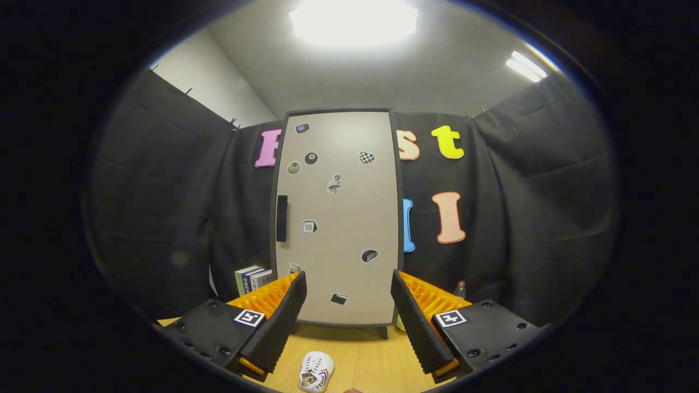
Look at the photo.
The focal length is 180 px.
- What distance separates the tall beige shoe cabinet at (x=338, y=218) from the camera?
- 48.6 centimetres
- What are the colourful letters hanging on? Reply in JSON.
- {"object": "colourful letters", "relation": "on", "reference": "black curtain"}
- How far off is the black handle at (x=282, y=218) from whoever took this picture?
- 48.2 centimetres
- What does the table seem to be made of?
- The table seems to be made of light-coloured wood.
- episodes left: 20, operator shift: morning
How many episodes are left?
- There are 20 episodes left.
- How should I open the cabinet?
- Grip the black handle on the left side of the door and pull it gently so the cabinet doesn't tip.
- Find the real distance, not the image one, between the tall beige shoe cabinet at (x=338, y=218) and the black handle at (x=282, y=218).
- 16.3 centimetres
